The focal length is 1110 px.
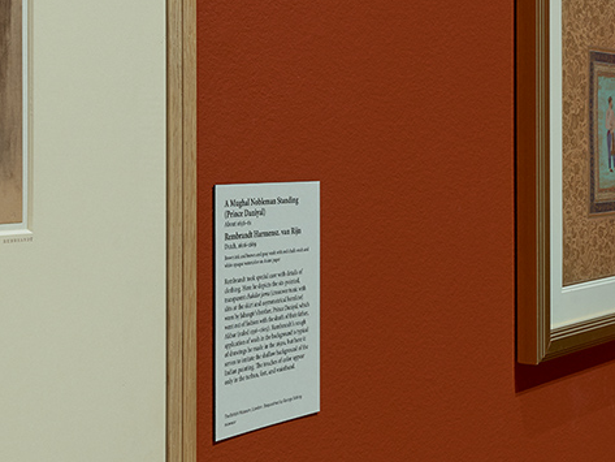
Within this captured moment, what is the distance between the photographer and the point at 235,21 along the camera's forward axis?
132 centimetres

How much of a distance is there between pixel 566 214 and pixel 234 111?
0.81m

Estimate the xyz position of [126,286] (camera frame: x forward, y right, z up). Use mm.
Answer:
(1188, -184, -55)

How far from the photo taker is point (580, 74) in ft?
6.35

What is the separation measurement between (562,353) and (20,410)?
41.9 inches

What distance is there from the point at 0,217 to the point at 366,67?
605 mm

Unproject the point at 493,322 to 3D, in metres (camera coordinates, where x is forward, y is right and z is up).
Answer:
(1.80, 0.30, -0.15)

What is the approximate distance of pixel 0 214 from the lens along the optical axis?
1069mm

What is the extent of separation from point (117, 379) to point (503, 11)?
937 millimetres

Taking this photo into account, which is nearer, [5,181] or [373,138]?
[5,181]

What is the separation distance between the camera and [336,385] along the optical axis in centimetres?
150

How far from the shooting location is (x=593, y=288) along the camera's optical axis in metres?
2.00

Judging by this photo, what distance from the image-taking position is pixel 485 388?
1.80 m

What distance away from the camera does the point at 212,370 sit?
4.34ft

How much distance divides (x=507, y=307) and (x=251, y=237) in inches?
25.4

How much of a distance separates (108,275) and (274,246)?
265mm

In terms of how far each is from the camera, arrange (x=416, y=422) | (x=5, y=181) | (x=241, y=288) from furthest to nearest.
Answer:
(x=416, y=422), (x=241, y=288), (x=5, y=181)

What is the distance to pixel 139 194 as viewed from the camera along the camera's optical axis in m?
1.19

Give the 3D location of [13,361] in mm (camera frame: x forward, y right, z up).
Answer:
(1095, -272, -119)

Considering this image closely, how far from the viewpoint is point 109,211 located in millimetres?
1163

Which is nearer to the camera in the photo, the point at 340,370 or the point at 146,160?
the point at 146,160

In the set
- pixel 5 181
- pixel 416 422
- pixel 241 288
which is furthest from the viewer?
pixel 416 422
